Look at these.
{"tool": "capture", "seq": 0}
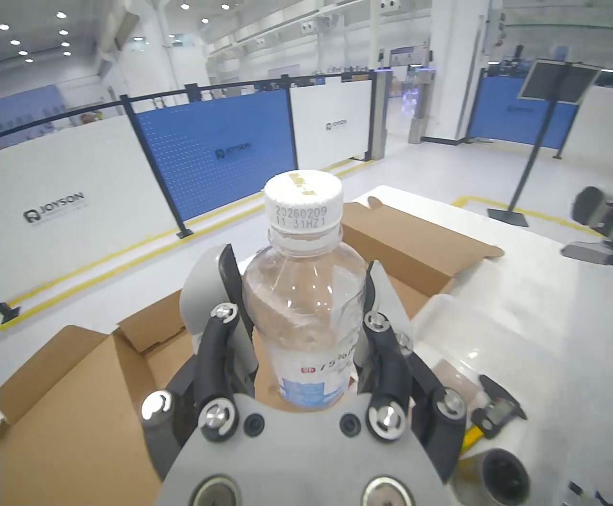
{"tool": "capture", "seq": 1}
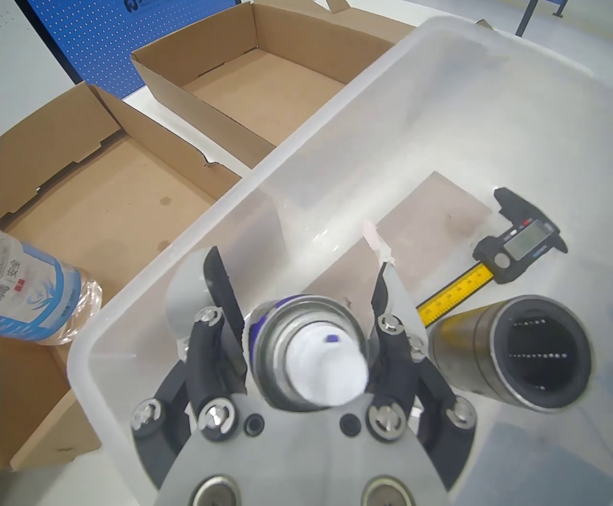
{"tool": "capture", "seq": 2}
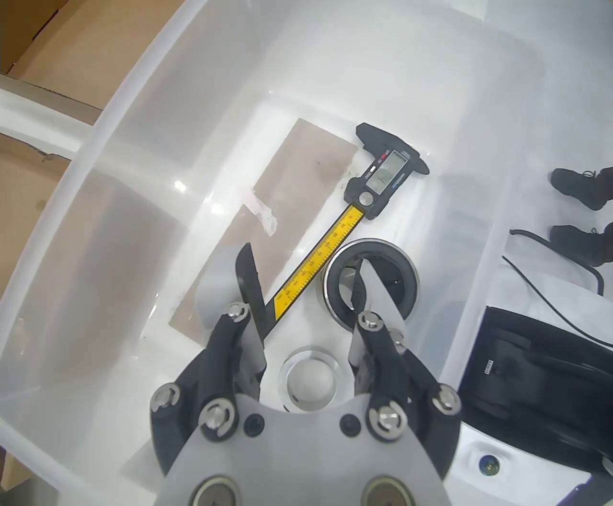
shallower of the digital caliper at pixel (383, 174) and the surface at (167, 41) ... The surface at (167, 41)
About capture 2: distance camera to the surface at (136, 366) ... 0.2 meters
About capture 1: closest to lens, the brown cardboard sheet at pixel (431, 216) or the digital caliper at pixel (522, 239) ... The digital caliper
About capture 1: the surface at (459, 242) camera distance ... 0.2 meters
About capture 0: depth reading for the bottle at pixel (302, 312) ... 0.1 meters
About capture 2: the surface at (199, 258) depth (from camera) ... 0.2 meters
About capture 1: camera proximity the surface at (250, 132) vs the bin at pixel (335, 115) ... The bin at pixel (335, 115)
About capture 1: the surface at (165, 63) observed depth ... 0.3 meters
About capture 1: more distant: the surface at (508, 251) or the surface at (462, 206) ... The surface at (462, 206)
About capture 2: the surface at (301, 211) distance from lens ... 0.2 meters
